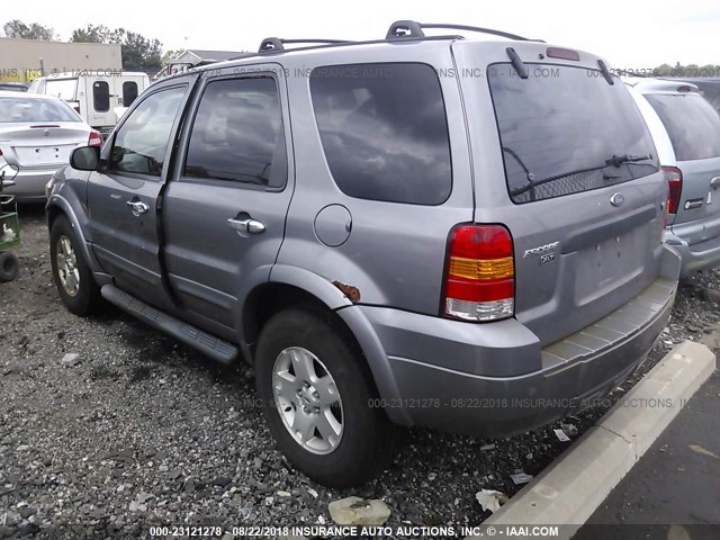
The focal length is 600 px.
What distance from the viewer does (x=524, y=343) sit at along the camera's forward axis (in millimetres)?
2160

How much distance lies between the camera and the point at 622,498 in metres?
2.84

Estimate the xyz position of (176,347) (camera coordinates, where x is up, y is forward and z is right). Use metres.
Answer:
(-0.54, 4.23, -1.29)

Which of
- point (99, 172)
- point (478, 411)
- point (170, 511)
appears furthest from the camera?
point (99, 172)

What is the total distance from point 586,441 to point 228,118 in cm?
247

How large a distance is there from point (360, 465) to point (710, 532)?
5.10 ft

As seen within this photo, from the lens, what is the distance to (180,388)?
3678 millimetres

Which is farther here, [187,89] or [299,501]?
[187,89]

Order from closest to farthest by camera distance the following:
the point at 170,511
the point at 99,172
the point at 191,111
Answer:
the point at 170,511 < the point at 191,111 < the point at 99,172

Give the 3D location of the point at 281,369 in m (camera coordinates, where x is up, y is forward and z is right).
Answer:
(-0.48, 2.87, -0.37)

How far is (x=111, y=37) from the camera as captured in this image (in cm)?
7831

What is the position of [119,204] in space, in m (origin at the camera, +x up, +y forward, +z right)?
(0.42, 3.80, -1.52)

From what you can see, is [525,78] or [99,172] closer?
[525,78]

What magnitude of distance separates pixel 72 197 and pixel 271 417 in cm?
256

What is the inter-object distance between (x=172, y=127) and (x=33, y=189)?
5169mm

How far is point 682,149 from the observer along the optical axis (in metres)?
4.57

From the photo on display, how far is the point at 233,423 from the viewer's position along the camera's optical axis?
3322 mm

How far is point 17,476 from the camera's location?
2840 millimetres

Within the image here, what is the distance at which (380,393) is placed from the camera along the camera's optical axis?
2.40 metres

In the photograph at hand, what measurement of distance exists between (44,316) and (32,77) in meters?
31.8

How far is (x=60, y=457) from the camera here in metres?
2.99

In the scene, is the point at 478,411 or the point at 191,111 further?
the point at 191,111

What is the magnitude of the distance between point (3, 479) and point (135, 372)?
111 cm
